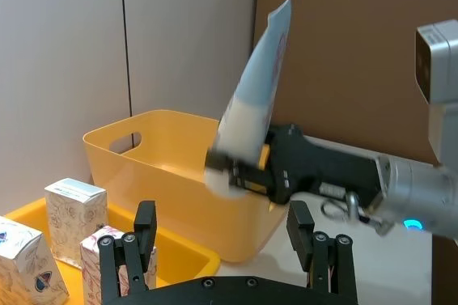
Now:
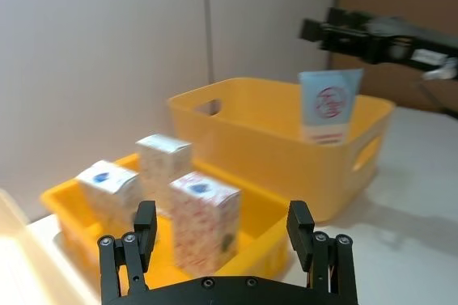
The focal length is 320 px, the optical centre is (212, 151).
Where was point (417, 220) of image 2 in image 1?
hidden
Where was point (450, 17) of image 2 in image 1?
[346, 63]
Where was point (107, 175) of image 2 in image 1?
[3, 236]
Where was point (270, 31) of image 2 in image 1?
[191, 66]
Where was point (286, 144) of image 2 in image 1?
[204, 190]
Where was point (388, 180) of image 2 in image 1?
hidden
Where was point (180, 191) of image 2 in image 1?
[90, 252]
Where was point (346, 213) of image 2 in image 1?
[264, 251]
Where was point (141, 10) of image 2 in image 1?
[52, 43]
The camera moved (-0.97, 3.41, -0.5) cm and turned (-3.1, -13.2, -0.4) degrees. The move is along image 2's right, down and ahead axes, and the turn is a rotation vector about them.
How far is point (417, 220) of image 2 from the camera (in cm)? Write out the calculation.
Same point in image 1: hidden, so can't triangulate
Depth ≈ 40.8 cm
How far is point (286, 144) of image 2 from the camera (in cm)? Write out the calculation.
Same point in image 1: (204, 190)
Lens distortion: small
Corrected for the turn = (204, 190) rotated by (3.1, 13.2, 0.4) degrees = (278, 173)
Parallax in y = 173 - 144 = 29 px
Pixels from centre = 173 - 151 = 22 px
Depth = (focal length · move down - pixels from centre · move ahead) / parallax = (320 · 3.41 - 22 · (-0.5)) / 29 = (1091.2 - (-11)) / 29 = 1102.2 / 29 = 38.0 cm
